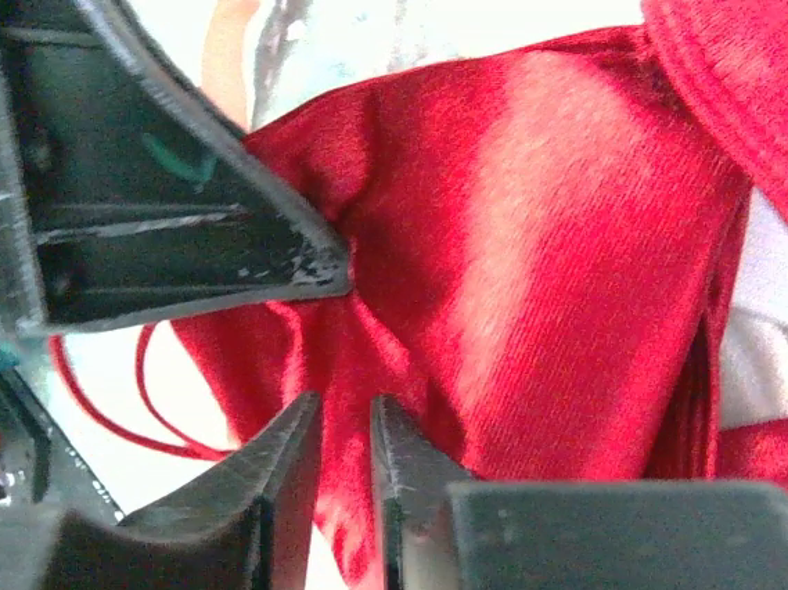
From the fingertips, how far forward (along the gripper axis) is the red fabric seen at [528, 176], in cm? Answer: 1.6 cm
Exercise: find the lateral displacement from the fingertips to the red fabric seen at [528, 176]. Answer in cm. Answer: 3.7 cm to the right
